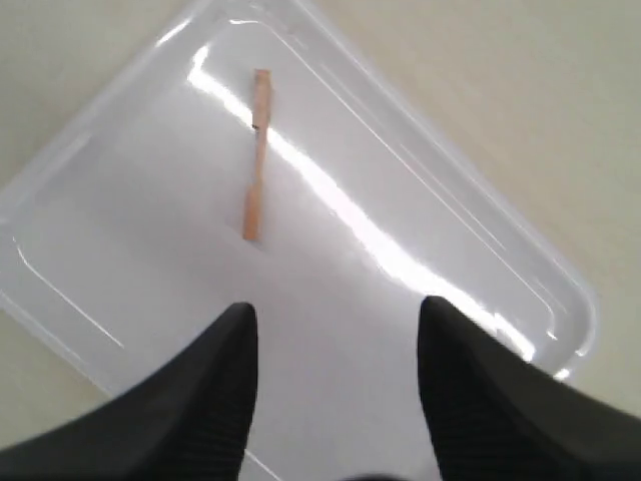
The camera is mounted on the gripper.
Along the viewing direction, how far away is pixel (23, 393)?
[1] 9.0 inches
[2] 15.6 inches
[1]
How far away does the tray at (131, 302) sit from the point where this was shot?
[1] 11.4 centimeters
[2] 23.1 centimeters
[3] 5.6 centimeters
[2]
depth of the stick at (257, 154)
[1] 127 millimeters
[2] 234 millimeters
[2]
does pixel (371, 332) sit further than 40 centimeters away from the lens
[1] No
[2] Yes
[1]
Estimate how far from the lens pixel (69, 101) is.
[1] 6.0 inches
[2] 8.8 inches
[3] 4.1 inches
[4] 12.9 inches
[2]
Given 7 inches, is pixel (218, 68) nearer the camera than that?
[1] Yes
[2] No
[2]
